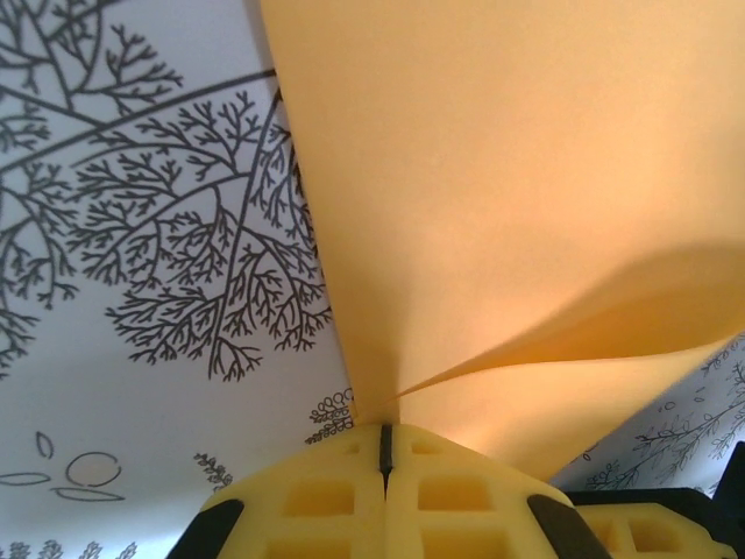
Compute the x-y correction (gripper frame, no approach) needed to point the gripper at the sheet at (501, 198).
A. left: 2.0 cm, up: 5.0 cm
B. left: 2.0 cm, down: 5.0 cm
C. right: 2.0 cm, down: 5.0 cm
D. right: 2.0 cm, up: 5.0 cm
D. right: 2.0 cm, up: 5.0 cm
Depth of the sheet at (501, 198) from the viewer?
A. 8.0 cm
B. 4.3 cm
A. 8.0 cm
